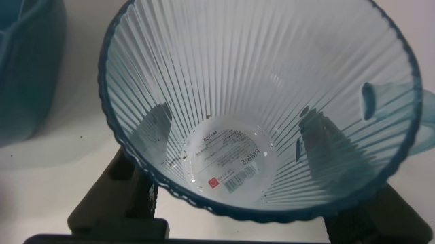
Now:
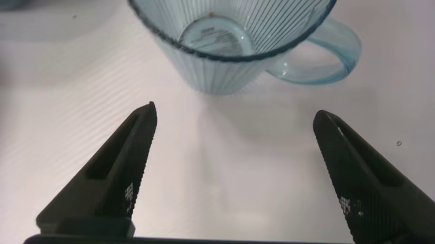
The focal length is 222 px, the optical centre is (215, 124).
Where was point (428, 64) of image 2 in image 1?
out of view
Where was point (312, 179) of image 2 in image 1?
out of view
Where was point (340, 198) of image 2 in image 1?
on the gripper
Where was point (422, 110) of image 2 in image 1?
out of view
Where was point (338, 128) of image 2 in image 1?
on the gripper
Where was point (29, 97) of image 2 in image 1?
[31, 229]
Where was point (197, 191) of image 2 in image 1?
out of view
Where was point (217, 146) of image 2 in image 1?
out of view
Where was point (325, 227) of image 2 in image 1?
out of view
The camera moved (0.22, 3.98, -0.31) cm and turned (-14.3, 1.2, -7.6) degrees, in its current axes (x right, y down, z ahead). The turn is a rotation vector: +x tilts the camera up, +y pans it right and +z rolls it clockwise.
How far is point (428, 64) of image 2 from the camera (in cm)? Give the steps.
Same point in image 1: out of view, so can't triangulate
Depth by eye ≈ 20.1 cm
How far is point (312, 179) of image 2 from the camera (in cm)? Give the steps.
Same point in image 1: out of view, so can't triangulate
Depth by eye ≈ 19.0 cm
